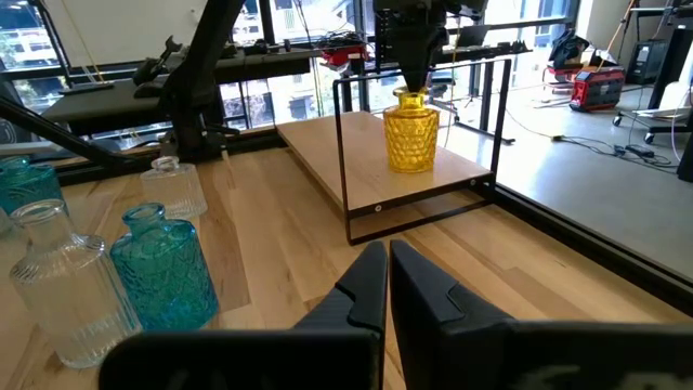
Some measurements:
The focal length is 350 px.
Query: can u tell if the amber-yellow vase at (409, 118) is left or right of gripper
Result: right
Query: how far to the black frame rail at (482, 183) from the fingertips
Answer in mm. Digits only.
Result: 392
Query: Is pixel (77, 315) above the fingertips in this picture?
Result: no
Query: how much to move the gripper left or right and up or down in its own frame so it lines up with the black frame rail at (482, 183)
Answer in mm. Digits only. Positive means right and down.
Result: [159, 93]
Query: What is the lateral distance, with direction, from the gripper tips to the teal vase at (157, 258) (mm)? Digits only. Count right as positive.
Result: -159
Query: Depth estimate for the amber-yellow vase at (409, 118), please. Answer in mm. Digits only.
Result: 428
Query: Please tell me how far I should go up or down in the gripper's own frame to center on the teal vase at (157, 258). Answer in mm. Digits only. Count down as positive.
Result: 81
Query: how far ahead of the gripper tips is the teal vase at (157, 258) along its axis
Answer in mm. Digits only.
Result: 134
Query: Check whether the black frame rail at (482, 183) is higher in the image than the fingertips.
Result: yes
